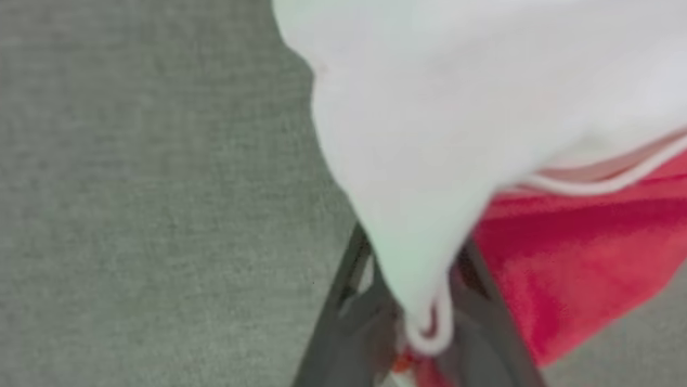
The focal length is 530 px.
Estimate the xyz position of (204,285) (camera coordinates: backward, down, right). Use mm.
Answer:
(-134, 21, -32)

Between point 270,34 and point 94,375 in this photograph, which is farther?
point 94,375

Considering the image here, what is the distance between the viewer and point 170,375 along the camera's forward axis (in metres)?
0.146

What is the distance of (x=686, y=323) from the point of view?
0.147 meters

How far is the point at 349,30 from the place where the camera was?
0.104m

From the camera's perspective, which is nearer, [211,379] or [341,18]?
[341,18]

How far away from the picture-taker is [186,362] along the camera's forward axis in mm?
144

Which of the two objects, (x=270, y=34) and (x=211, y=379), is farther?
(x=211, y=379)

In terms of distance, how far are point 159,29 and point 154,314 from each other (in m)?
0.068

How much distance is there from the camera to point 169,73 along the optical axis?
0.113 meters

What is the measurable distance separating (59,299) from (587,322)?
12.4cm

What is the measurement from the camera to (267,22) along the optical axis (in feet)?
0.356

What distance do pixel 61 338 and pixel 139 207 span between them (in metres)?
0.041

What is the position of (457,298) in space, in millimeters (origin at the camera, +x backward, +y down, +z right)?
(-76, 15, 16)

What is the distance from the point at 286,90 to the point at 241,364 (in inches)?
2.91

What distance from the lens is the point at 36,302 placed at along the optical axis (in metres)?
0.134

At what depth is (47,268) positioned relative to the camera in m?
0.130

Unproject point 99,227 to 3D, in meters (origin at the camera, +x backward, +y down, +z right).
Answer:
(-0.126, 0.007, -0.053)

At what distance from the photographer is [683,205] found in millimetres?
119

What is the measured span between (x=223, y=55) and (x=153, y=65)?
1.4 centimetres
